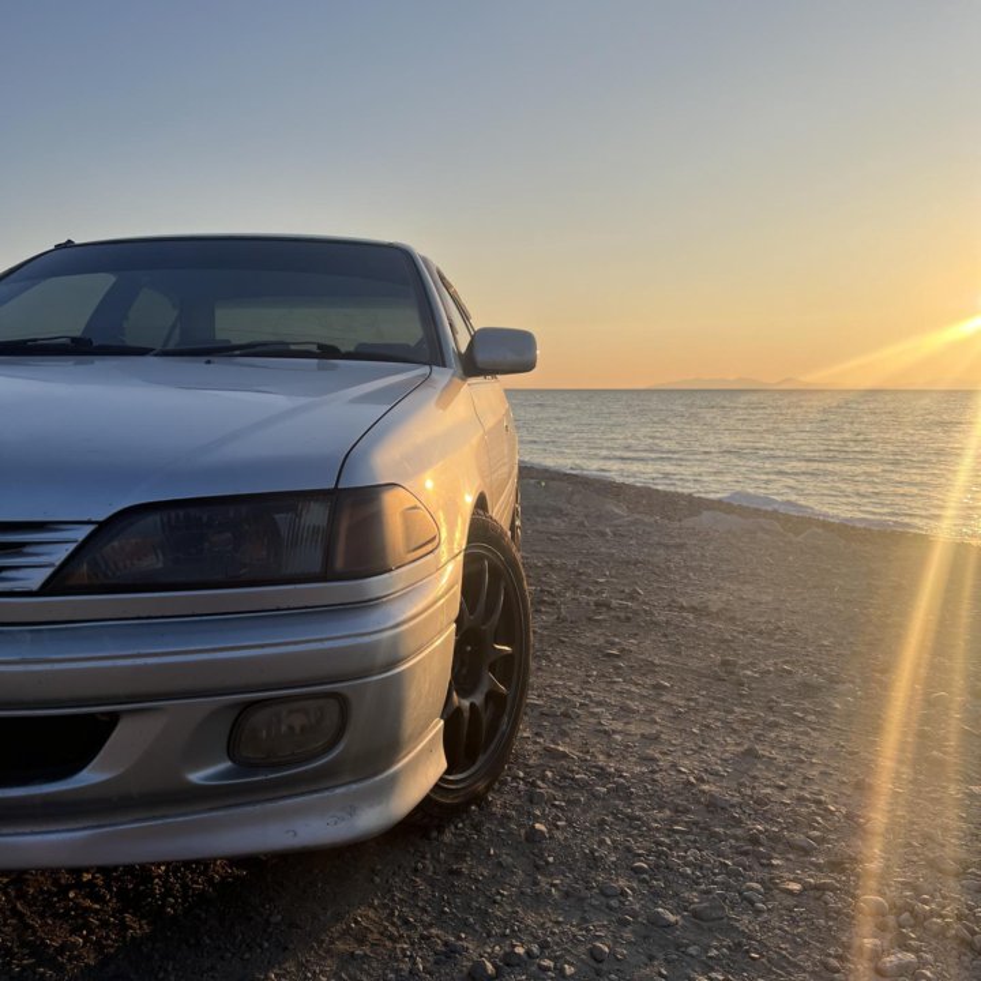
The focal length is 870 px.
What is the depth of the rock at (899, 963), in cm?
170.3
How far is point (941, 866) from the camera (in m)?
2.076
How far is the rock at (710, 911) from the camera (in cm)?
188.5
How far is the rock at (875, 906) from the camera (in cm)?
189.0
